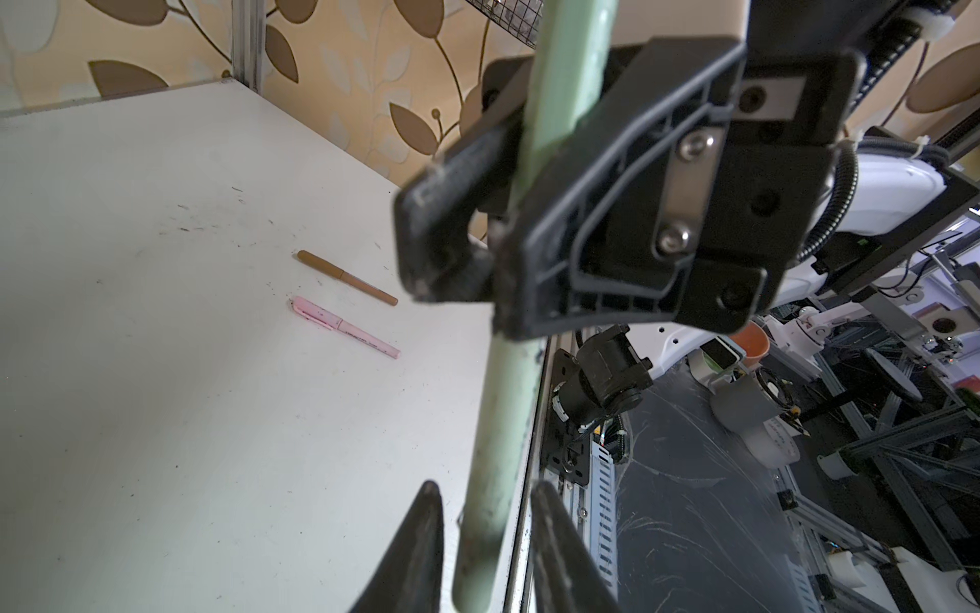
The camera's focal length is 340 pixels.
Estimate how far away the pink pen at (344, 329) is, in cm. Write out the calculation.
Physical size ~ 13.8 cm
Edge pixels: (291, 301), (397, 357)
Size in pixels = sqrt((397 - 291)**2 + (357 - 301)**2) = 120 px
Depth = focal length * physical size / size in pixels = 340 * 13.8 / 120 = 39.1 cm
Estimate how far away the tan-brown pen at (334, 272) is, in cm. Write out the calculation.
Physical size ~ 14.0 cm
Edge pixels: (297, 253), (396, 303)
Size in pixels = sqrt((396 - 297)**2 + (303 - 253)**2) = 111 px
Depth = focal length * physical size / size in pixels = 340 * 14.0 / 111 = 42.9 cm
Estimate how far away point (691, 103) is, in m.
0.07
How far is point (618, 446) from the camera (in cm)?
51.1
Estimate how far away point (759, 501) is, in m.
0.59
